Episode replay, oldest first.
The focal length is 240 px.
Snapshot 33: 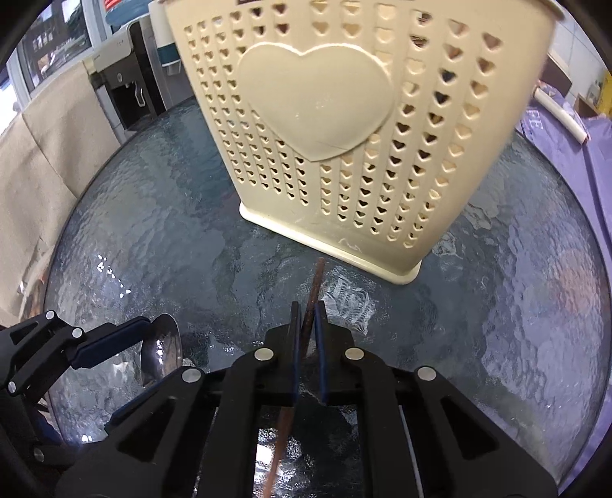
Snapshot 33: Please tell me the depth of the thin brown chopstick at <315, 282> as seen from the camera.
143mm
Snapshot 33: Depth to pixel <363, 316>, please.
130mm
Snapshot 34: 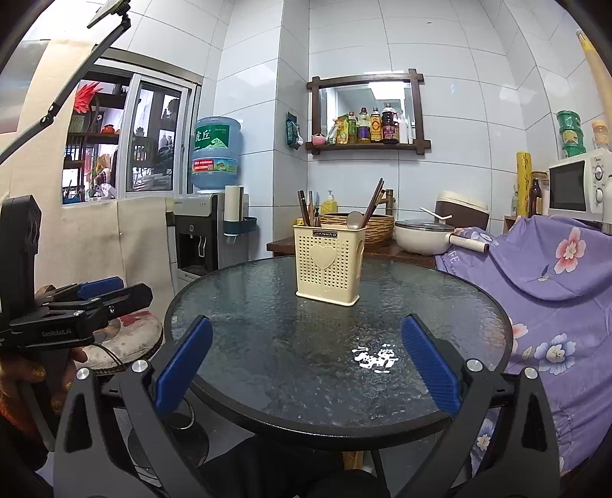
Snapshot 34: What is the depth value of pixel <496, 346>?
266mm
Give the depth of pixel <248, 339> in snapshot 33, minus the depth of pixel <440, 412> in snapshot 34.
-49mm
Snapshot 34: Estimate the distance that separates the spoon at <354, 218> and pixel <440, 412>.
391mm
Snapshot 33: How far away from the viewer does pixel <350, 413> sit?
101mm
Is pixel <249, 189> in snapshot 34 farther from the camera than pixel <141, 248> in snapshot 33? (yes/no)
yes
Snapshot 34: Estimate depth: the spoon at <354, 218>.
483mm
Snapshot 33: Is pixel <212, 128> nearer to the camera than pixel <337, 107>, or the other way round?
pixel <337, 107>
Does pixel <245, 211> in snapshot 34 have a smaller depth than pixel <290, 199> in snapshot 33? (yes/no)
no
